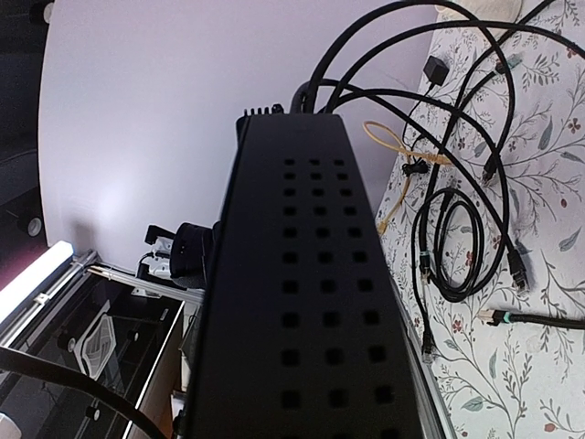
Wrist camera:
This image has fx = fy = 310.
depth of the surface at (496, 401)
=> Approx. 20.4 cm.
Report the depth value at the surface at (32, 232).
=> Approx. 188.1 cm.
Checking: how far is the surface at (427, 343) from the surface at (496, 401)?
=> Approx. 14.3 cm.
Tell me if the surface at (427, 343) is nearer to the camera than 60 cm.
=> Yes.
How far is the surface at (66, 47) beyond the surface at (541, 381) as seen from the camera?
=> Approx. 39.2 cm.
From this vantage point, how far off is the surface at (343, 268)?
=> Approx. 5.1 cm.
